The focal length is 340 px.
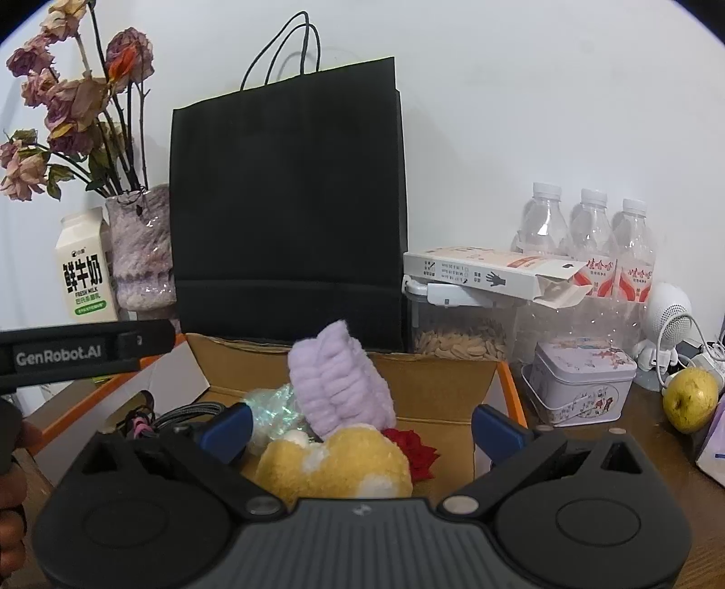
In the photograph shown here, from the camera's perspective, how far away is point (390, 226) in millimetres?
268

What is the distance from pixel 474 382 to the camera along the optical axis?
0.279 meters

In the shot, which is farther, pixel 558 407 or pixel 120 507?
pixel 558 407

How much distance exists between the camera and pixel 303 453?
0.618 ft

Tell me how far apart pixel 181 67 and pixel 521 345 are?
61.4 cm

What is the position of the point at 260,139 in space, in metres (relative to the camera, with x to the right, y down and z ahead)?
(-0.096, -0.175, 0.270)

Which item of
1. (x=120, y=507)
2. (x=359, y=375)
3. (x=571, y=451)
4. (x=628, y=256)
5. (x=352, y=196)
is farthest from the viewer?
(x=628, y=256)

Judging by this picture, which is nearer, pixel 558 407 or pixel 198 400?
pixel 558 407

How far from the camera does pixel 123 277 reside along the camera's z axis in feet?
1.085

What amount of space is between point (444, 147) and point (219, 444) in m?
0.371

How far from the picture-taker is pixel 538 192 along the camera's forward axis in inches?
12.19

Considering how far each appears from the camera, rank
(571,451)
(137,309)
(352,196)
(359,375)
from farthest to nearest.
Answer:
(137,309) > (352,196) > (359,375) > (571,451)

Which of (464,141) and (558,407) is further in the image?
(464,141)

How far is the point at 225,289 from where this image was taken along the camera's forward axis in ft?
1.083

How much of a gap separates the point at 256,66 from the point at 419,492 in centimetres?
51.5

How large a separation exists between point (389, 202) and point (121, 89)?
0.998 ft

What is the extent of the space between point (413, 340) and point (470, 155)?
0.732 ft

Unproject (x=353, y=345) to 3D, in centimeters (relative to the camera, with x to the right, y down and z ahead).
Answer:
(-0.8, 1.5, 26.0)

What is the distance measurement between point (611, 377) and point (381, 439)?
0.794 ft

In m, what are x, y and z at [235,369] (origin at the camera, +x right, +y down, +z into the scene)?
(-0.136, 0.046, 0.339)

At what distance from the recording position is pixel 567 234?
1.070ft

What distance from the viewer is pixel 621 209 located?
30.8 cm

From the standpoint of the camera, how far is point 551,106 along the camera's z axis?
0.288 meters
